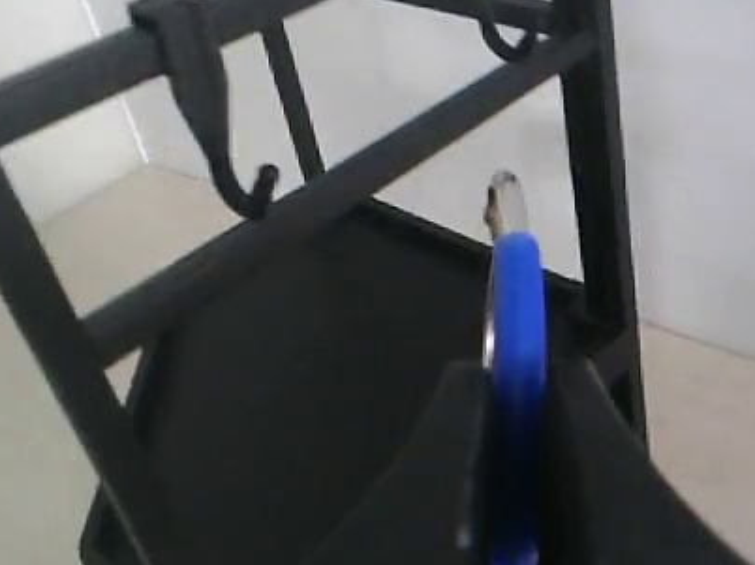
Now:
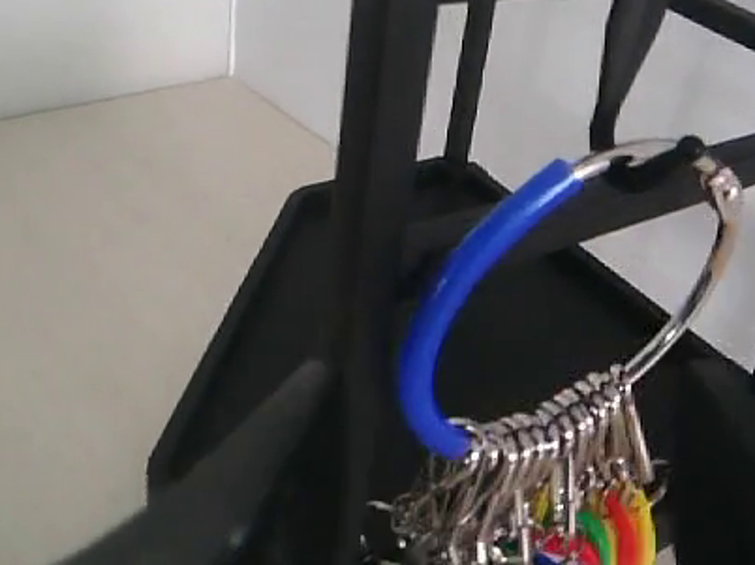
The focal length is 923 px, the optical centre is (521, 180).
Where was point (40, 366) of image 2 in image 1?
[40, 483]
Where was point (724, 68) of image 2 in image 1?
hidden
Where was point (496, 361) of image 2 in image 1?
[370, 346]
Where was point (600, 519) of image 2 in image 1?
hidden
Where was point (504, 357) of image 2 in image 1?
[376, 340]
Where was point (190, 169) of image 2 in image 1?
[130, 262]
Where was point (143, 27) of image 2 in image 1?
[45, 149]
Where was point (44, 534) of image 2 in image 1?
out of view
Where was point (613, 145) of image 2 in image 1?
[228, 183]
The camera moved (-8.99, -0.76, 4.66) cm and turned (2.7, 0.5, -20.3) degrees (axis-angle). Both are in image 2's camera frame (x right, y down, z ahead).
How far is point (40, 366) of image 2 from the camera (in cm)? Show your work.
Same point in image 1: (40, 483)
Lens distortion: small
With the camera's turn undone = (40, 483) rotated by (-2.7, -0.5, 20.3) degrees = (-60, 341)
Shift in x = -60 - 40 = -100 px
Pixels from centre = -60 - 521 = -581 px
Depth = (focal length × move right - pixels from centre × move ahead) / shift = (923 × (-8.99) - (-581) × 4.66) / (-100) = (-8297.77 - (-2707.46)) / (-100) = -5590.31 / (-100) = 55.9 cm
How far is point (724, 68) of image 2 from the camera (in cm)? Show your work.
Same point in image 1: hidden, so can't triangulate
Depth by eye ≈ 56.4 cm
